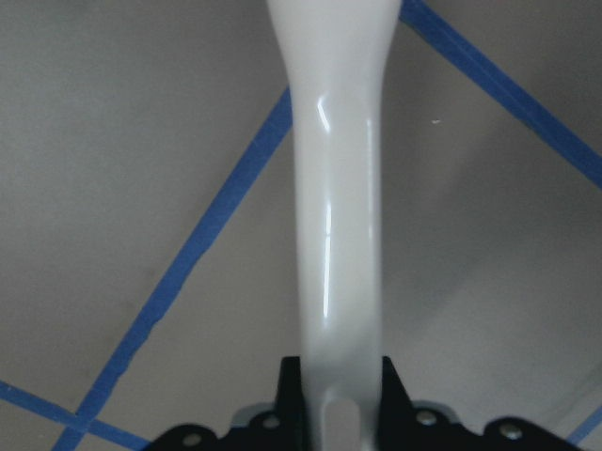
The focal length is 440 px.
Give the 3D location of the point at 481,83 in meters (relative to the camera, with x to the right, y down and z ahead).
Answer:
(0.072, -0.058, 0.175)

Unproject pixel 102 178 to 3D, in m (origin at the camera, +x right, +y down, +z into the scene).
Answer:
(-0.080, -0.020, 0.175)

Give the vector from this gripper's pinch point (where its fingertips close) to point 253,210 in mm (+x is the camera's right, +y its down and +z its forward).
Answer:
(-33, -65, 25)

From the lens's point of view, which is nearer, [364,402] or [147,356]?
[364,402]

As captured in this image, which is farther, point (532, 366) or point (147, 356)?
point (532, 366)

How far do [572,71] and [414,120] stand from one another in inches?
2.65

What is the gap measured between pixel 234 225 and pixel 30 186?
8.2 cm

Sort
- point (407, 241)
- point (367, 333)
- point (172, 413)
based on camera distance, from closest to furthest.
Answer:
point (367, 333), point (407, 241), point (172, 413)

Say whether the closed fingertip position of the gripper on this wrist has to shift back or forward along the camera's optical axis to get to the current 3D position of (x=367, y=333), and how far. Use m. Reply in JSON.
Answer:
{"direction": "back", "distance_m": 0.041}

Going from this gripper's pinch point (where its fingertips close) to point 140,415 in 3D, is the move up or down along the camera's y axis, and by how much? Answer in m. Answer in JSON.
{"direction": "down", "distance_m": 0.037}

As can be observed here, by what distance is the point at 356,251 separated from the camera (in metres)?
0.117

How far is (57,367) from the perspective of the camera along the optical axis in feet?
0.669

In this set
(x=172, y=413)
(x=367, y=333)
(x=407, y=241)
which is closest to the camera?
(x=367, y=333)

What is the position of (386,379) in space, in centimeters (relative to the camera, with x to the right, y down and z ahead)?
(2.7, 4.8, 13.8)

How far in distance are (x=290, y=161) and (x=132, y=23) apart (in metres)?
0.076

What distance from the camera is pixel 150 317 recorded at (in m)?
0.199

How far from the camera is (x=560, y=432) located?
0.821 ft

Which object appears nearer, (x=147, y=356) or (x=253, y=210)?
(x=253, y=210)

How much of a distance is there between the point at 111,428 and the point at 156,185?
0.131 metres

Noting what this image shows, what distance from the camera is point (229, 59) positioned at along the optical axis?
0.164m

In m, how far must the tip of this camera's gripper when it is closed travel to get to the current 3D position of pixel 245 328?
0.061

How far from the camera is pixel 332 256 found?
0.117 m

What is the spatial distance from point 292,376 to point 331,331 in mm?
34

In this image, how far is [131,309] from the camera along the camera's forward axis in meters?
0.197

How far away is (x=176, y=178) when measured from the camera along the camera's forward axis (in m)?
0.178

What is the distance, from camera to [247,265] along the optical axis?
0.195 m

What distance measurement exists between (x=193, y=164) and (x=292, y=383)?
0.307ft
